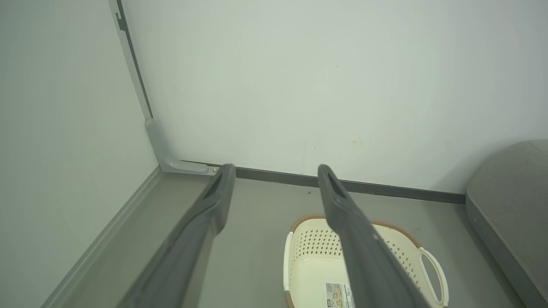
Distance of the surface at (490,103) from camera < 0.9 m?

Yes

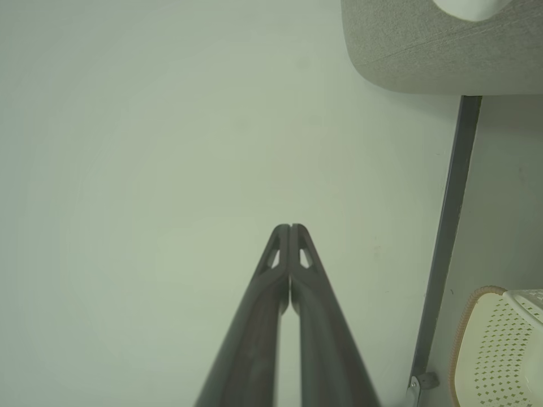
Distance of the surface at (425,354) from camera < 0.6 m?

No

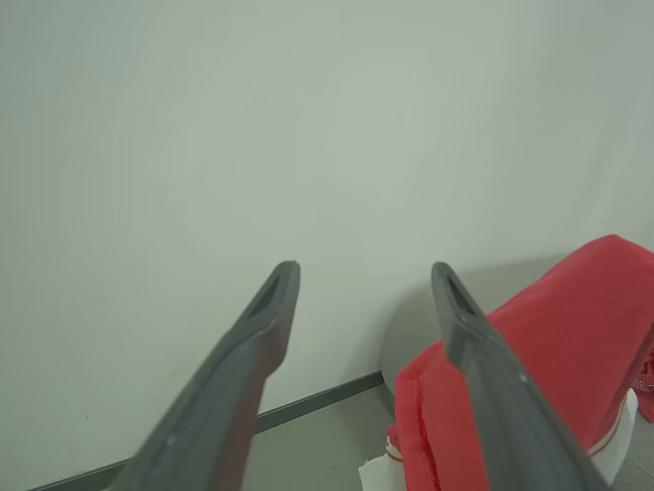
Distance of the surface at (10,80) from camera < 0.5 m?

Yes

